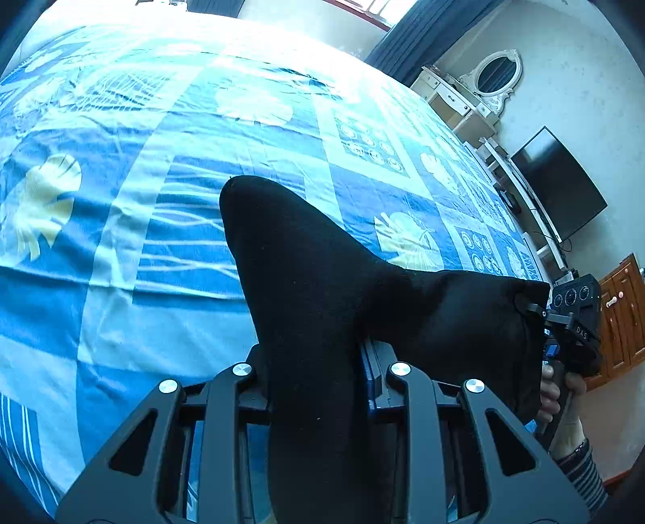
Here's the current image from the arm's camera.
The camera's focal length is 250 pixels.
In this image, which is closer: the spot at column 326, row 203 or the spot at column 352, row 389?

spot at column 352, row 389

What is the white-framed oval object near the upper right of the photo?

It is a mirror with an ornate white frame.

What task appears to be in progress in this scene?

A black fabric item, possibly a garment, appears to be being handled or folded with grippers.

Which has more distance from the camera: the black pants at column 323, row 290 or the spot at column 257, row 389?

black pants at column 323, row 290

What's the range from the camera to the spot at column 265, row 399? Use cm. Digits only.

6.9

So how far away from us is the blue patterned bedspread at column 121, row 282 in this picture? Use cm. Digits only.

13.0

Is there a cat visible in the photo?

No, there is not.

